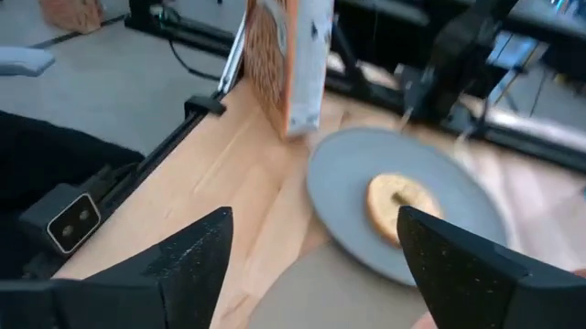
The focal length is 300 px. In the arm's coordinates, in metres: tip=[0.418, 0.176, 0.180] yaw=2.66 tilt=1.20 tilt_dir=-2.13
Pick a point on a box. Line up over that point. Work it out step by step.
Box: pixel (288, 65)
Going straight down, the gripper lands: below the image
Error right in the image ≈ 0.000 m
Error up in the image ≈ 0.283 m
Image right, in the arm's axes = (cos(yaw), sin(yaw)) = (cos(2.66), sin(2.66)) = (-0.886, 0.463)
Image up, in the arm's axes = (-sin(yaw), cos(yaw)) = (-0.463, -0.886)
Move = error right × image right + error up × image up = 0.000 × (-0.886, 0.463) + 0.283 × (-0.463, -0.886) = (-0.131, -0.251) m
Target = tip + move = (0.418, 0.176) + (-0.131, -0.251) = (0.287, -0.075) m
Distance to move = √((-0.131)² + (-0.251)²) = 0.283 m
Already lined up (within 0.02 m)? 0.283 ≥ 0.02, so no
